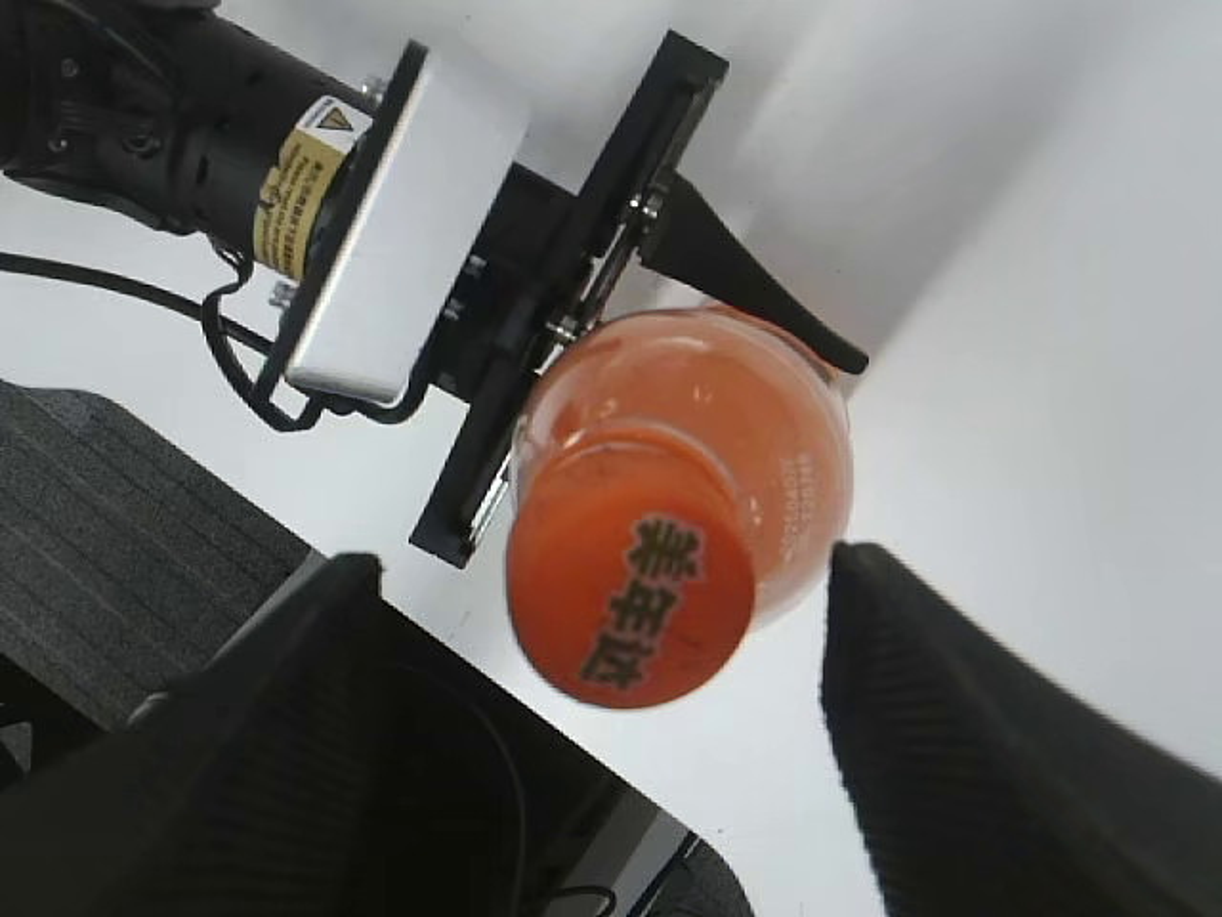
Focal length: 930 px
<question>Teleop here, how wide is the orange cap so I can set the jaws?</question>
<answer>approximately 1.1 inches</answer>
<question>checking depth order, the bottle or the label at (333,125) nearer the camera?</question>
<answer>the bottle</answer>
